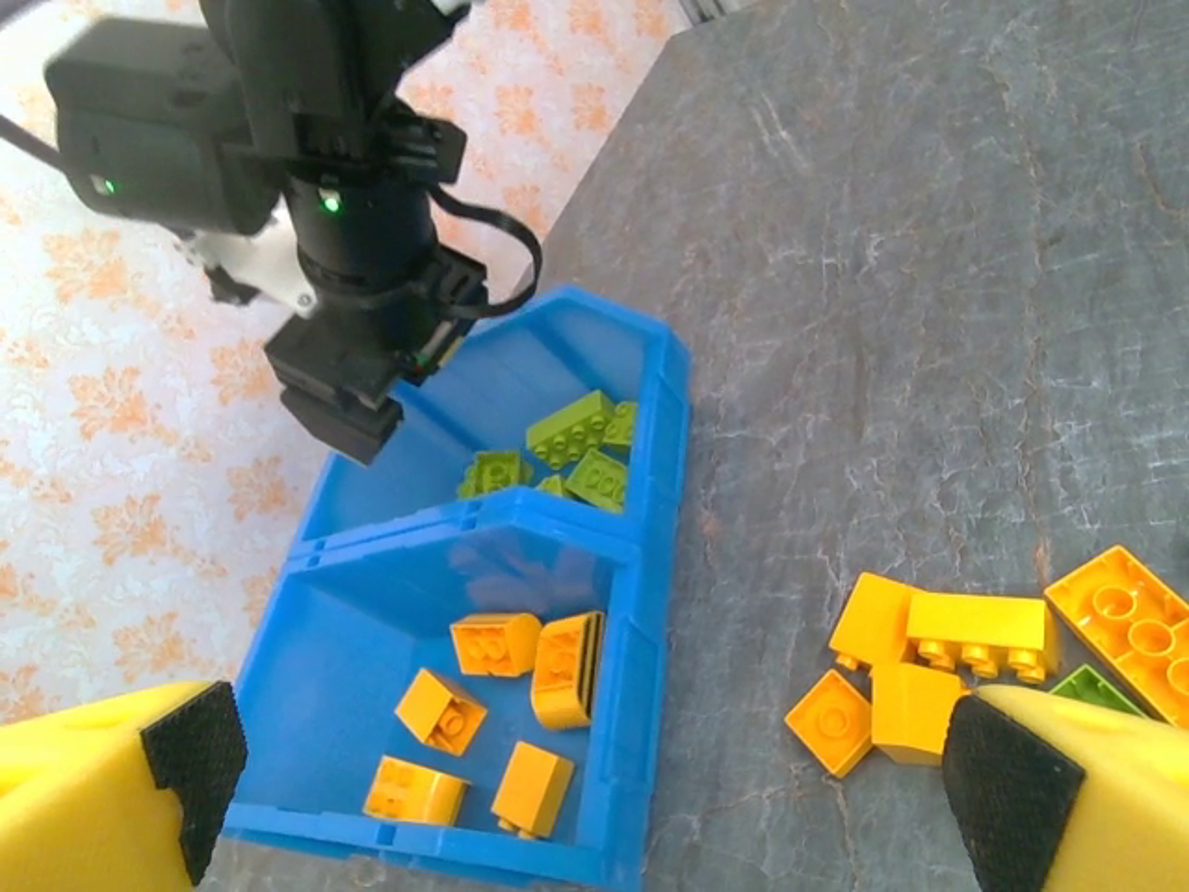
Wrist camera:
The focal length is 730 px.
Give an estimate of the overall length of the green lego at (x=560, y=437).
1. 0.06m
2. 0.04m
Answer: 1. 0.06m
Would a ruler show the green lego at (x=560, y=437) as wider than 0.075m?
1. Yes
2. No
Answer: 2. No
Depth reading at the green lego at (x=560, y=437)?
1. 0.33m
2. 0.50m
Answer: 2. 0.50m
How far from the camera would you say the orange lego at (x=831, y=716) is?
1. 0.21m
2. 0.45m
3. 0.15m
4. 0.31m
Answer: 4. 0.31m
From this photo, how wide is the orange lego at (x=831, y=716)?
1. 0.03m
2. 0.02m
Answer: 1. 0.03m
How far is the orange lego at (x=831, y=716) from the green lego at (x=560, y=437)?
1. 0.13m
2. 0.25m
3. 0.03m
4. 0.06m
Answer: 2. 0.25m
